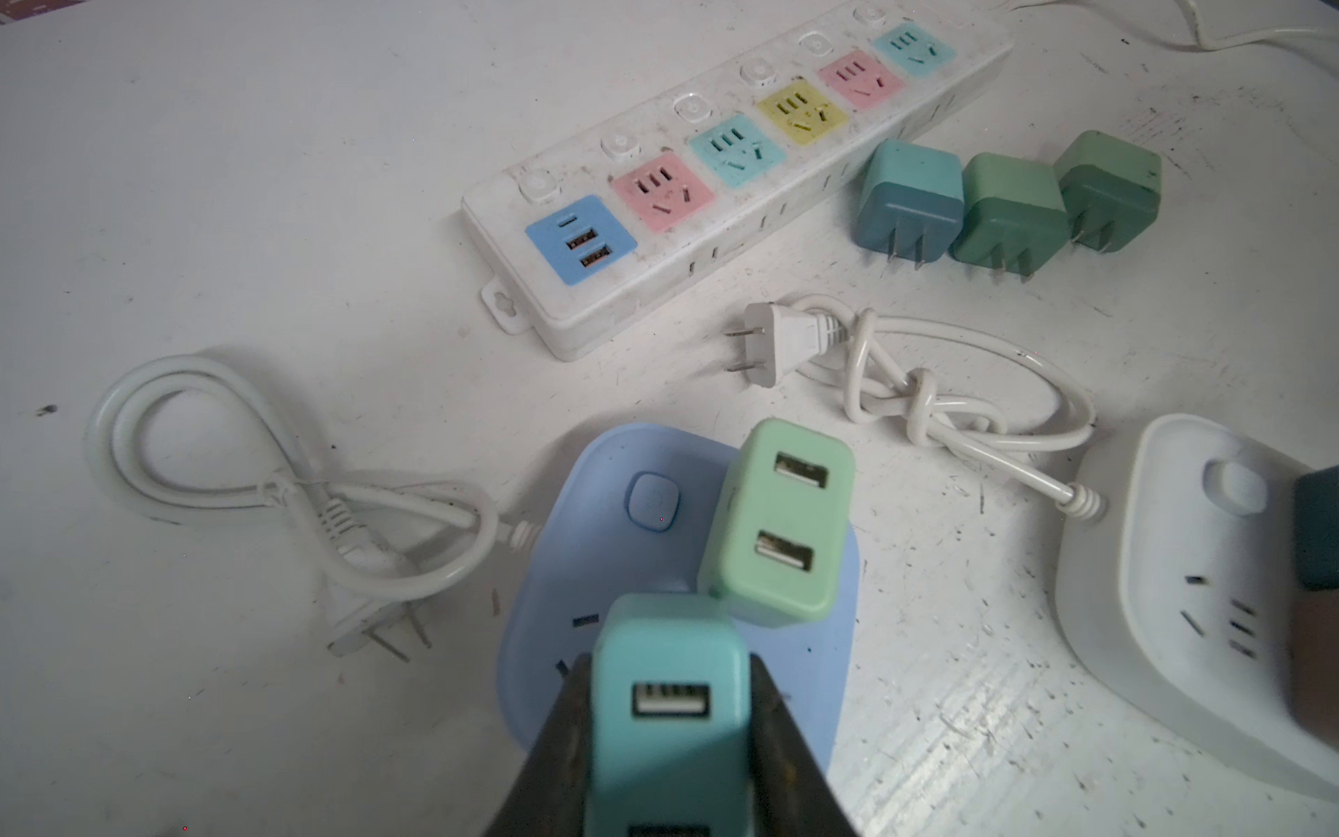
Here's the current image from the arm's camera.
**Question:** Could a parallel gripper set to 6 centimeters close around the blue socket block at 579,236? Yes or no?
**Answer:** yes

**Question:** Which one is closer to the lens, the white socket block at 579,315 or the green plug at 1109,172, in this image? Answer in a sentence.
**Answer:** I'd say the white socket block.

